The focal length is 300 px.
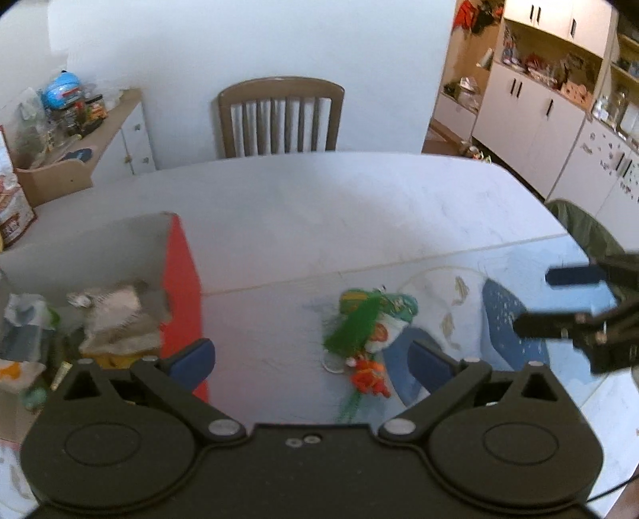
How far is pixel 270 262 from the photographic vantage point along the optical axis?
371 mm

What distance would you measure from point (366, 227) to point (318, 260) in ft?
0.32

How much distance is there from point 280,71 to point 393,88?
1.440ft

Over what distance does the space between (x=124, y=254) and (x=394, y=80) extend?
43.55 inches

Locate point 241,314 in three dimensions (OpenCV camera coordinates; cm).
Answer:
(-8.1, 4.3, 32.1)

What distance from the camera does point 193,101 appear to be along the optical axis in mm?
814

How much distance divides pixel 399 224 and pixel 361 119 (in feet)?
2.73

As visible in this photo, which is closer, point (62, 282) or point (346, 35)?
point (62, 282)

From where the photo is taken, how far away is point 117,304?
21.5cm

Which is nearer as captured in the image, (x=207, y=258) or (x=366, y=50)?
(x=207, y=258)

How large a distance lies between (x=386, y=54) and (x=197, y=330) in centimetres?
111.0

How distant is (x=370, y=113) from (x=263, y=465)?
1.23 metres

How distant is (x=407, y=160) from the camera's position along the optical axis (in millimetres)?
558

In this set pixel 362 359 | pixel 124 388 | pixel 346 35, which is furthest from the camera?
pixel 346 35

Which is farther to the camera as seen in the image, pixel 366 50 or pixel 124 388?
pixel 366 50

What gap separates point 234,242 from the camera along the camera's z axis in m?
0.39

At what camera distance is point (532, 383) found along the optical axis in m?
0.07

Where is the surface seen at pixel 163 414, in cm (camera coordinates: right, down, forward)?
(-3.7, 3.4, 6.0)

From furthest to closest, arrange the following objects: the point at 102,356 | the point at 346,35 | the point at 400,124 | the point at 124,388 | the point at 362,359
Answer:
the point at 400,124 > the point at 346,35 > the point at 362,359 > the point at 102,356 > the point at 124,388

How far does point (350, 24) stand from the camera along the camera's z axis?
0.75 m

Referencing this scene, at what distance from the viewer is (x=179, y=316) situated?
0.721 ft

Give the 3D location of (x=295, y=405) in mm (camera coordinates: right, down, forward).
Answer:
(-19, 123, 264)

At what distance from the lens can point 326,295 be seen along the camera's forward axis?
13.68 inches
